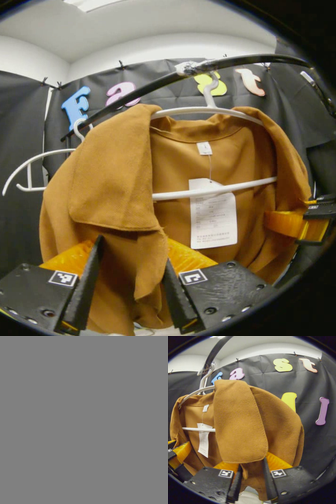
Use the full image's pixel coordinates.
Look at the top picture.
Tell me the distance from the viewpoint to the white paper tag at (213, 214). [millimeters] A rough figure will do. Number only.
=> 153
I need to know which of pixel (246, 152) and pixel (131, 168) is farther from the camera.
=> pixel (246, 152)
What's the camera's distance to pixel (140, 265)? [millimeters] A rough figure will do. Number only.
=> 76
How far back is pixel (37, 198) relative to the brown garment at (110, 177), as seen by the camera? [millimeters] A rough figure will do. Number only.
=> 509
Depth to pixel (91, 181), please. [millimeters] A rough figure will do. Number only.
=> 91
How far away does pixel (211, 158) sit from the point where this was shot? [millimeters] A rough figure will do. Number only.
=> 161
